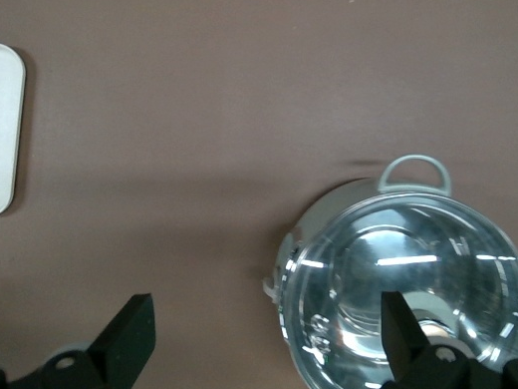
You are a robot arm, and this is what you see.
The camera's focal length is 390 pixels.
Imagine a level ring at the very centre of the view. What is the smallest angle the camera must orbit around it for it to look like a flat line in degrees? 82°
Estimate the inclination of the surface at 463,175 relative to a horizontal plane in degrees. 0°
